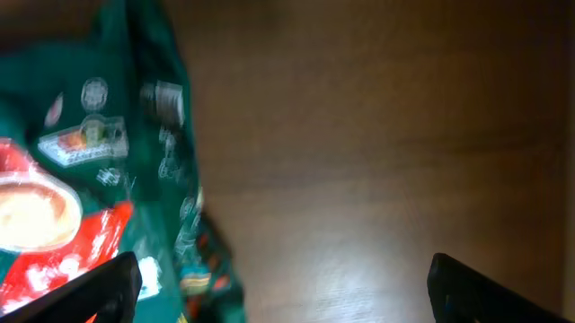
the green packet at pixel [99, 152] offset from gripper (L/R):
Left by 9.1 centimetres.
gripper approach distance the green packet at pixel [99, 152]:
5.8 centimetres.
